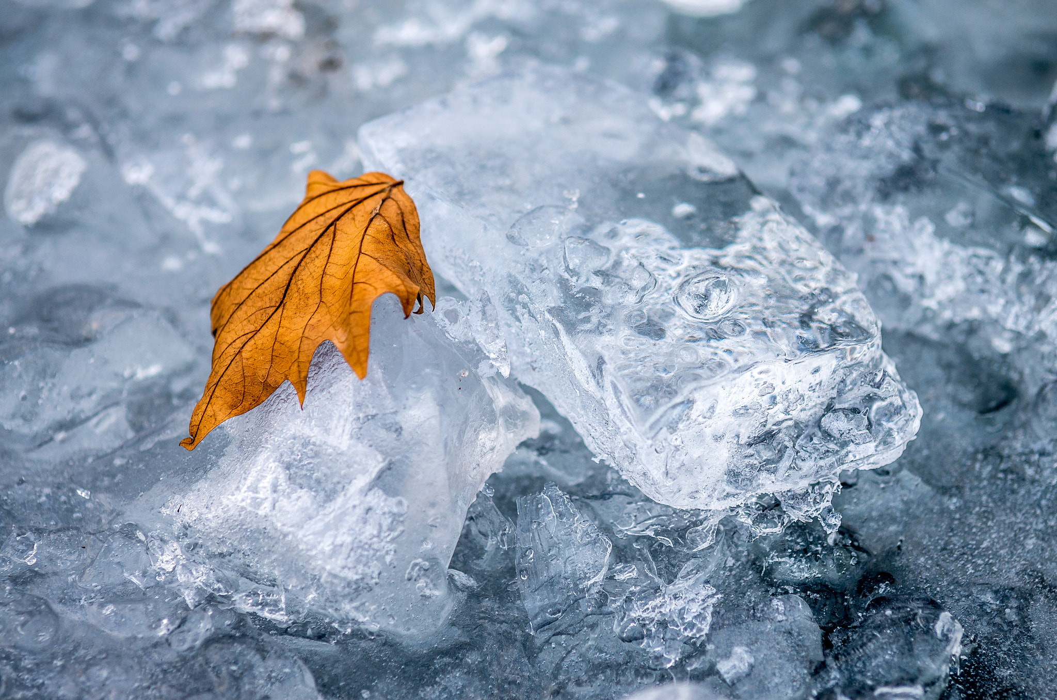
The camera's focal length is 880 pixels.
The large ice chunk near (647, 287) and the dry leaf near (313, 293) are 0.083 m apart.
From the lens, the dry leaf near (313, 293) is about 0.215 m away.
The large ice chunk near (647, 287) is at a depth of 0.222 m.
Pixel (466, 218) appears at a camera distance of 0.242 m.
